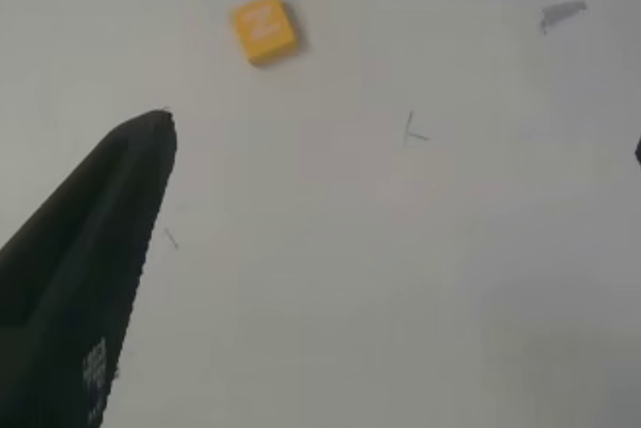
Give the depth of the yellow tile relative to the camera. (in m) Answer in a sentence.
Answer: It's 0.344m away.
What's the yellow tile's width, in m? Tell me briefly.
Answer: About 0.029m across.
